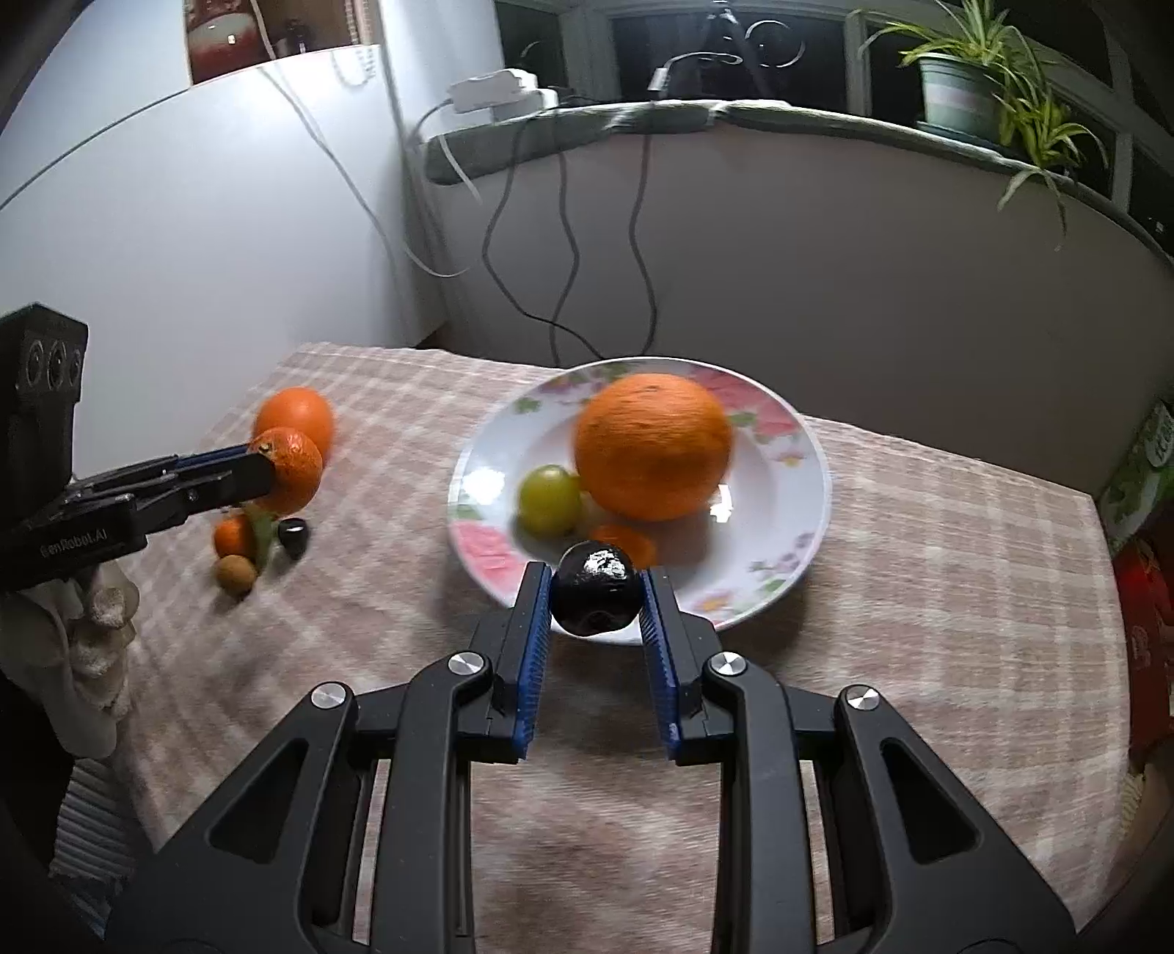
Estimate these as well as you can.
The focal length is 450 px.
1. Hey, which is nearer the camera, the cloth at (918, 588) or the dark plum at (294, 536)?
The cloth.
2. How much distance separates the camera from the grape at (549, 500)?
About 20.0cm.
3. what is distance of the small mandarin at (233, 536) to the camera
About 21.7cm.
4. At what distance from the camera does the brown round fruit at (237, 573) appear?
About 20.4cm.
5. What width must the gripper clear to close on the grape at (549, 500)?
About 3.0cm.
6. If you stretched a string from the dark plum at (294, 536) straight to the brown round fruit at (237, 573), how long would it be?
About 4.7cm.
